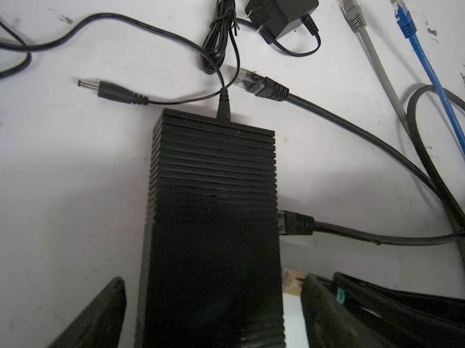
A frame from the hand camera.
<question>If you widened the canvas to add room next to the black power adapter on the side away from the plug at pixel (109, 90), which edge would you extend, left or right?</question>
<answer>right</answer>
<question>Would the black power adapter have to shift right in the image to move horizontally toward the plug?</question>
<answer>no</answer>
